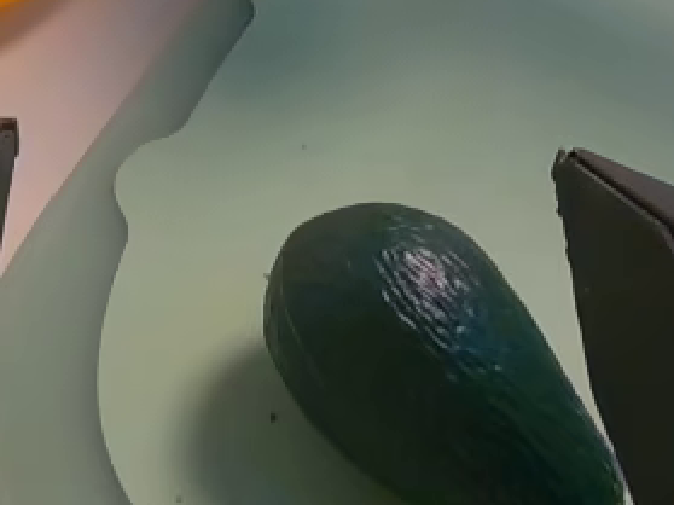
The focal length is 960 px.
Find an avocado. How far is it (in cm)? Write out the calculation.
Location: (404, 341)
Endpoints: (350, 460), (537, 327)
Size in pixels = √((537 − 350)² + (460 − 327)²) = 229 px
Actual size ≈ 4.6 cm
Distance = focal length × actual size ÷ size in pixels = 960 × 4.6 ÷ 229 = 19.3 cm
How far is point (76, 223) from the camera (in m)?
0.261
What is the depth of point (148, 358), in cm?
23.2
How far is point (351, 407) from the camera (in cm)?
18.3
